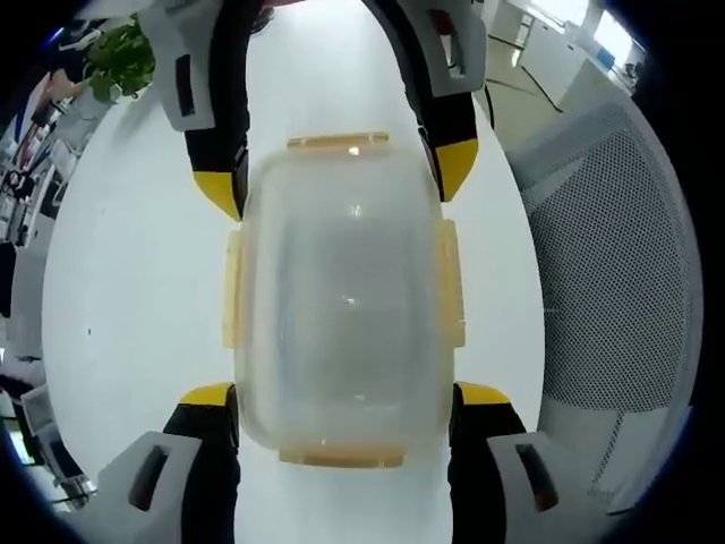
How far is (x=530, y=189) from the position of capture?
20.6 cm

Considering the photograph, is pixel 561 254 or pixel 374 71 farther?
pixel 374 71

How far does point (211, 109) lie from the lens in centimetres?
6.4

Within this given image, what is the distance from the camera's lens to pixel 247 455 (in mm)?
160

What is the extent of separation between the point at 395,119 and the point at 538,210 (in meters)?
0.188

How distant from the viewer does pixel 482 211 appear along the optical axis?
0.632 ft

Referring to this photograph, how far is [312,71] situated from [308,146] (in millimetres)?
259

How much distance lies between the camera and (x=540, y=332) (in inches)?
6.49

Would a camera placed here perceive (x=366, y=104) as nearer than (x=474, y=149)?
No

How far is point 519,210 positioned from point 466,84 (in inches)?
7.01

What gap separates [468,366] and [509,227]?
0.131 m

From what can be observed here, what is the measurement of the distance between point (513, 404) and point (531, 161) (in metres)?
0.244

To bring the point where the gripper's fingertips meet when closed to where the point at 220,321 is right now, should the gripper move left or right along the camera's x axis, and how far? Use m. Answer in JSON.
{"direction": "left", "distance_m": 0.119}

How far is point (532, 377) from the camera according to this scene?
157 millimetres

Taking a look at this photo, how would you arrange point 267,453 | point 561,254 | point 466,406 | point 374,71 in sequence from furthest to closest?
point 374,71 > point 561,254 > point 267,453 > point 466,406

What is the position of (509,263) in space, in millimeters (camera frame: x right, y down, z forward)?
(135, -10, 181)

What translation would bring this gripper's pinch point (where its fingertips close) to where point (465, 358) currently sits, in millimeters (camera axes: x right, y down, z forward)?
(89, 16, 44)

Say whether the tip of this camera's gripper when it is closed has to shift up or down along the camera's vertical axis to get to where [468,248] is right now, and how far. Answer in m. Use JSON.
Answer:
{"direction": "up", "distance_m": 0.073}

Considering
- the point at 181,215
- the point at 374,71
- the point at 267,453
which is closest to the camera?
the point at 267,453

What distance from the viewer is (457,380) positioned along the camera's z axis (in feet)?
0.541

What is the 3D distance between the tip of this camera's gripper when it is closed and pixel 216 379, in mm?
142

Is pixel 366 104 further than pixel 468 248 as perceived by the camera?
Yes

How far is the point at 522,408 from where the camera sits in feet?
0.498

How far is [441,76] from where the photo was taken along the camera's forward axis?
5.9 centimetres

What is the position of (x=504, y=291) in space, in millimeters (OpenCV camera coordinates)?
(127, 14, 176)

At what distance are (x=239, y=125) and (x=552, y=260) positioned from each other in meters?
0.291

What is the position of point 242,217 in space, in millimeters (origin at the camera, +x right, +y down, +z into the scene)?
(-63, -32, 121)
